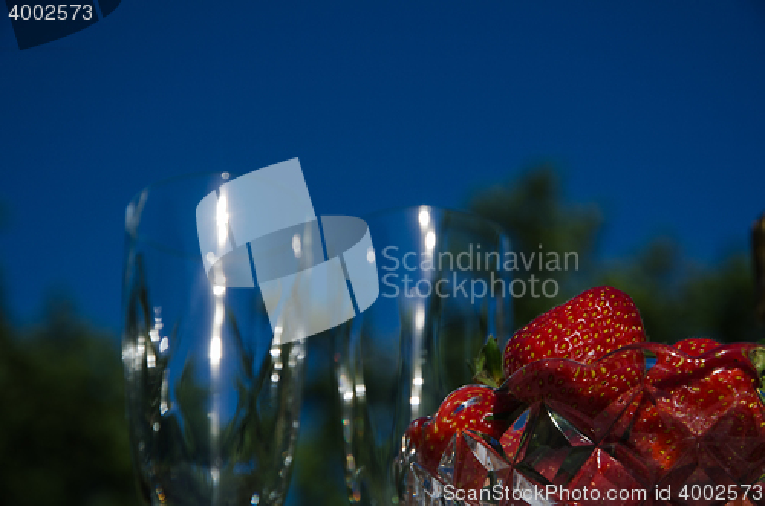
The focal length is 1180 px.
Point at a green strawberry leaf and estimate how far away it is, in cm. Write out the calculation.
Position in the image: (488, 364)
Edge pixels: (487, 385), (490, 337)
Span in pixels = sqrt((490 - 487)^2 + (385 - 337)^2) = 48 px
True span: about 1.4 cm
Distance = focal length * true span / span in pixels = 1180 * 1.4 / 48 = 34.4 cm
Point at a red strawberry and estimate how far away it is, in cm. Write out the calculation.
Position in the image: (577, 330)
Edge pixels: (505, 353), (637, 311)
Span in pixels = sqrt((637 - 505)^2 + (353 - 311)^2) = 139 px
True span: about 3.6 cm
Distance = focal length * true span / span in pixels = 1180 * 3.6 / 139 = 30.6 cm
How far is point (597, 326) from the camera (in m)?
0.310
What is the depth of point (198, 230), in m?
0.339
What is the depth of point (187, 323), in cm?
32.1
